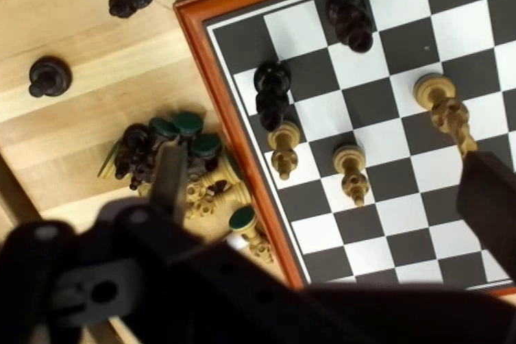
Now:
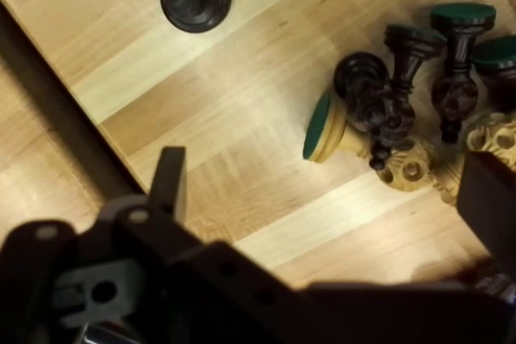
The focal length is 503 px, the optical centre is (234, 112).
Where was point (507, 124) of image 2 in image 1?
[194, 182]
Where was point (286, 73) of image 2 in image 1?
[100, 125]
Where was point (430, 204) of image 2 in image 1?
hidden
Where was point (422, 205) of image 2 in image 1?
hidden
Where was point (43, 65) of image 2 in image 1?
out of view
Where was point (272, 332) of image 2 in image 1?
on the gripper
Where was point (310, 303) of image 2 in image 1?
on the gripper
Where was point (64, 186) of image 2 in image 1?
out of view
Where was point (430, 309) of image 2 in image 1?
on the gripper
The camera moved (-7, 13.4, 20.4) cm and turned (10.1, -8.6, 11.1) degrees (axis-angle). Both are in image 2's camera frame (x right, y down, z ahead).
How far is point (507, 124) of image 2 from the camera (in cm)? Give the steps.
Match in image 1: (194, 182)
Lens distortion: small
Without the rotation = (194, 182) rotated by (-10.1, 8.6, -11.1) degrees = (293, 275)
Shift in x = 293 - 507 = -214 px
Pixels from centre = 293 - 234 = 59 px
Depth = (focal length * move right - pixels from centre * move ahead) / shift = (503 * (-7) - 59 * 20.4) / (-214) = (-3521 - 1203.6) / (-214) = -4724.6 / (-214) = 22.1 cm
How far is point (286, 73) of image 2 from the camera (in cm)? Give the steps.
Match in image 1: (100, 125)
Lens distortion: small
Without the rotation = (100, 125) rotated by (-10.1, 8.6, -11.1) degrees = (189, 232)
Shift in y = 232 - 73 = 159 px
Pixels from centre = 232 - 112 = 120 px
Depth = (focal length * move down - pixels from centre * move ahead) / shift = (503 * 13.4 - 120 * 20.4) / 159 = (6740.2 - 2448) / 159 = 4292.2 / 159 = 27.0 cm
